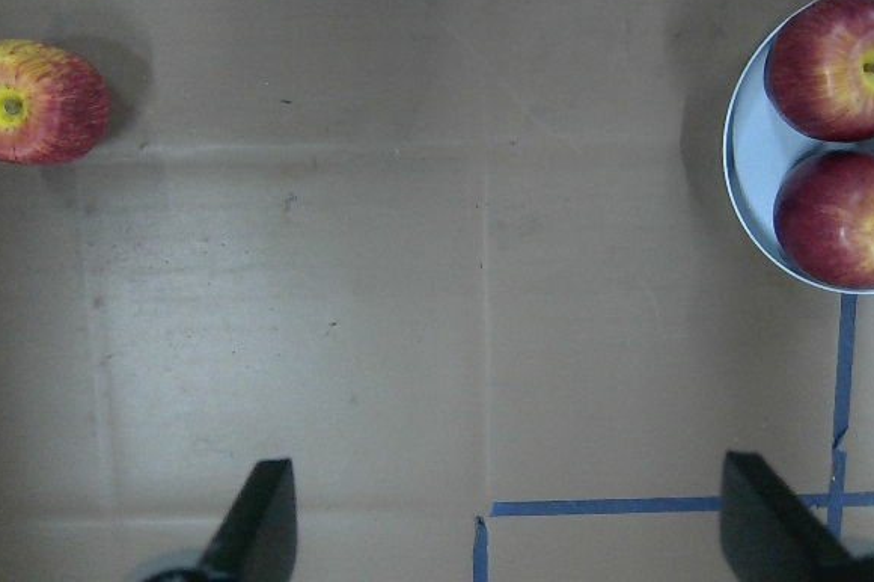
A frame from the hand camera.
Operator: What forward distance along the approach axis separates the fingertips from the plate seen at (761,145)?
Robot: That'd be 10.9 inches.
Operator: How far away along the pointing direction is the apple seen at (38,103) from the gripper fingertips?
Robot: Approx. 8.7 inches.
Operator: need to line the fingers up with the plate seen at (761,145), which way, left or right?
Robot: Right, judging by the image.
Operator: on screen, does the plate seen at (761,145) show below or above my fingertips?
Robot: The plate seen at (761,145) appears above the fingertips in the shot.
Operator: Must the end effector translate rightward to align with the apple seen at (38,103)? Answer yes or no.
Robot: no
